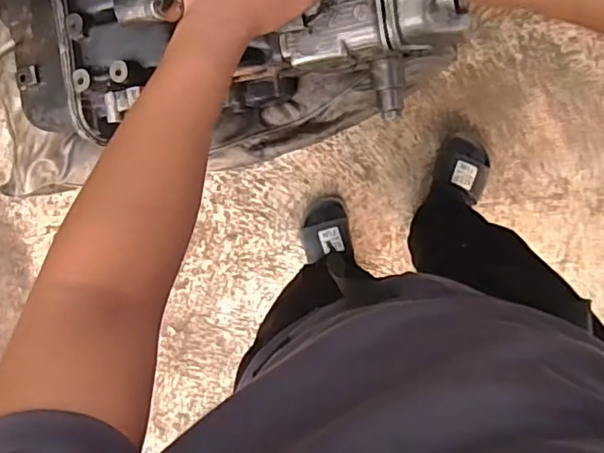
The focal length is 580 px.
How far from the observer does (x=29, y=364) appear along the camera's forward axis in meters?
0.276

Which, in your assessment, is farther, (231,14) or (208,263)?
(208,263)

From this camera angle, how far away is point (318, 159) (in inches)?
51.54

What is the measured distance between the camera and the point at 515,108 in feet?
4.351

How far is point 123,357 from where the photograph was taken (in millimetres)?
303

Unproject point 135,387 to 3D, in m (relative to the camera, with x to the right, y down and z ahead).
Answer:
(-0.092, 0.087, 0.309)

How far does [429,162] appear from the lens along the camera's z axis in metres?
1.321

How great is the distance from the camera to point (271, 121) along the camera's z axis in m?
0.779

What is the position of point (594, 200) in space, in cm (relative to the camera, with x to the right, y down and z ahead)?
(57.8, -6.4, 134.6)

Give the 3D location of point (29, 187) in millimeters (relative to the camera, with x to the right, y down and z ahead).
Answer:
(-388, -55, 758)

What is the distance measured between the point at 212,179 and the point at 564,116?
2.451ft

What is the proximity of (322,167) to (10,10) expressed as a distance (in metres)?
0.804

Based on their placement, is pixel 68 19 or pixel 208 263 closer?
pixel 68 19

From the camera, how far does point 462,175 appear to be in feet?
4.177

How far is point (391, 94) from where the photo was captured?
0.573m

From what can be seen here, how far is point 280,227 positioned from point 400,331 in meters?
0.969

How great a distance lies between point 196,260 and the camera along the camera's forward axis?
1.343 m

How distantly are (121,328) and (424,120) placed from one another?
3.567ft

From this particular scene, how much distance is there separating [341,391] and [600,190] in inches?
47.11

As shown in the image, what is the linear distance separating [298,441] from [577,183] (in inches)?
48.22

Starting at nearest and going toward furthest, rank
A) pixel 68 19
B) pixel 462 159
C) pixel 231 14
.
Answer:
pixel 231 14 < pixel 68 19 < pixel 462 159

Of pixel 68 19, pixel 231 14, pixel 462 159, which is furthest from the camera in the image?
pixel 462 159
